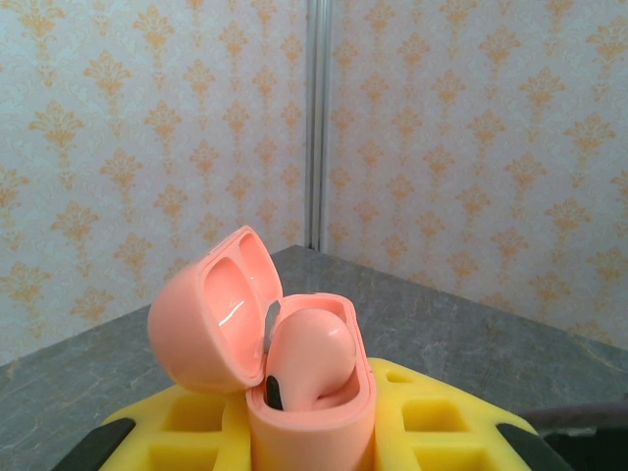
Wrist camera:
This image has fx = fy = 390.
Q1. Tell me how far into the scene the surface at x=600, y=277 sits, measured from the camera. Report lengths in inches.
A1. Around 23.0 inches

Q2. how far is it the surface at x=600, y=277 to the surface at x=496, y=50
Report lengths in inches.
A2. Around 15.1 inches

Q3. What's the length of the vector from the surface at x=349, y=26 to the surface at x=168, y=152, in inches?
A3. Around 16.8 inches

Q4. how much further is the surface at x=349, y=26 than the surface at x=151, y=392 from the cam
Report lengths in inches.
A4. Around 11.6 inches

Q5. Which of these two is further from the camera: the surface at x=218, y=252, the surface at x=168, y=152?
A5. The surface at x=168, y=152

Q6. Say whether the surface at x=496, y=50 is located less than 50 inches from the camera that shot this. True or false?
A6. True

Q7. From the camera, how far is the surface at x=442, y=231, in inches?
A7. Around 28.5 inches

